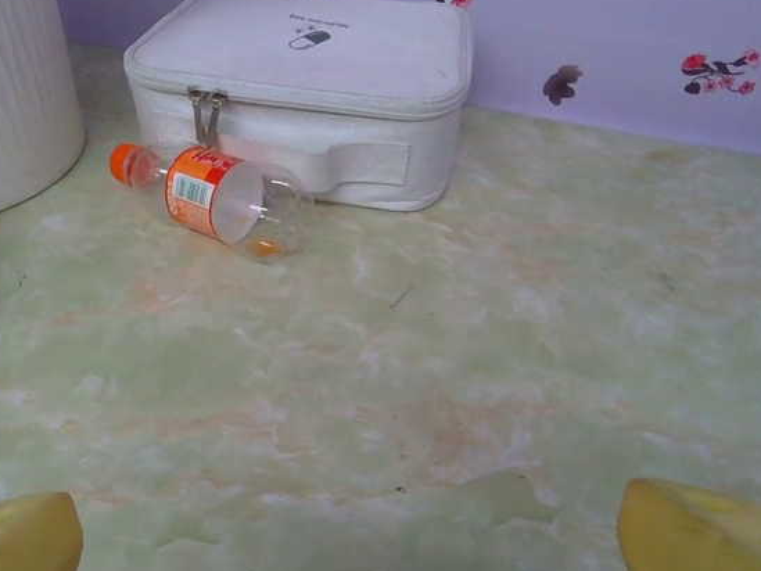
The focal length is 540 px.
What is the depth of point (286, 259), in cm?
37.8
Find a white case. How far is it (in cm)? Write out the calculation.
Location: (344, 89)
Opposite edges: (129, 80), (459, 110)
Size in the image = sqrt((459 - 129)^2 + (110 - 80)^2) = 331 px
Actual size ≈ 23.6 cm
Distance = focal length * actual size / size in the image = 540 * 23.6 / 331 = 38.5 cm
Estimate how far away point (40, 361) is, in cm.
30.9
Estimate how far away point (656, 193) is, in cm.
45.8
